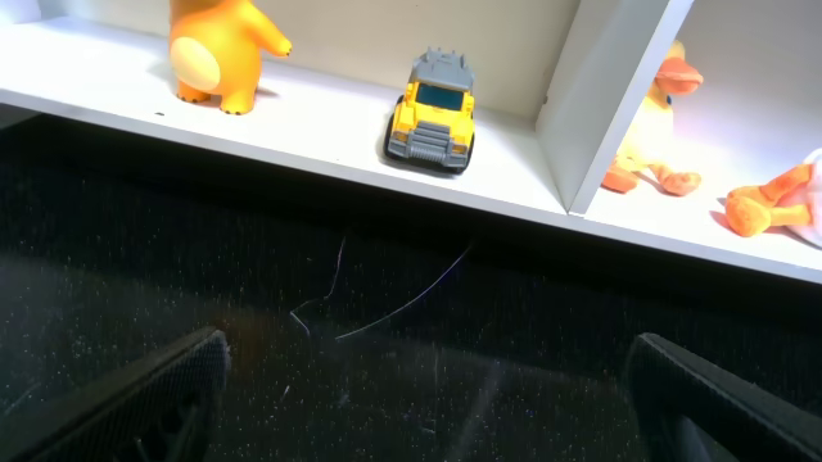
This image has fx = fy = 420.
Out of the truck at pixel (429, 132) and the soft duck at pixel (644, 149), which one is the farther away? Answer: The soft duck
